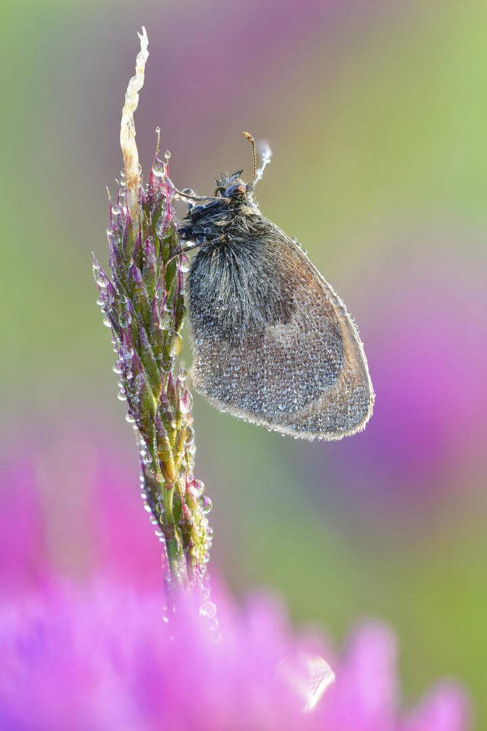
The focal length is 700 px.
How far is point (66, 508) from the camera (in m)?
0.045
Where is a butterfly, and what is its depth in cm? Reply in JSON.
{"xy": [269, 321], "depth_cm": 4.9}
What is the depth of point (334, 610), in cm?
6.7
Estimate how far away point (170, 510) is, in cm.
3.3
